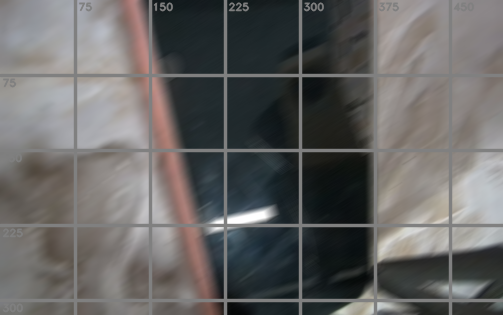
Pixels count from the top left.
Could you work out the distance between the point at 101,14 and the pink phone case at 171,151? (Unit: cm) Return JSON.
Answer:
{"result_cm": 3.4}
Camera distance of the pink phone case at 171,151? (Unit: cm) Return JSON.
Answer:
{"result_cm": 7.1}
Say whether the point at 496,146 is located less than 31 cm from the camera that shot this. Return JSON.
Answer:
{"result": true}
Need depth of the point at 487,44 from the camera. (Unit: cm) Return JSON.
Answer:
{"result_cm": 17.5}
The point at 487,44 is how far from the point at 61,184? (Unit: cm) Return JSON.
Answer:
{"result_cm": 23.0}
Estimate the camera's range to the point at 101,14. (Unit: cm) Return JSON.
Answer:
{"result_cm": 6.4}
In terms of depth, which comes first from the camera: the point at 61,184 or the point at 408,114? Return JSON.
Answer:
{"result": "point at 61,184"}
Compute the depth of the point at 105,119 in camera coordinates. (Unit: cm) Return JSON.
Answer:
{"result_cm": 6.6}
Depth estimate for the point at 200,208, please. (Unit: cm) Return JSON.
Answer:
{"result_cm": 7.2}
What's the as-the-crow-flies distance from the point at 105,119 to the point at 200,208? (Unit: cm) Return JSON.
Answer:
{"result_cm": 3.4}
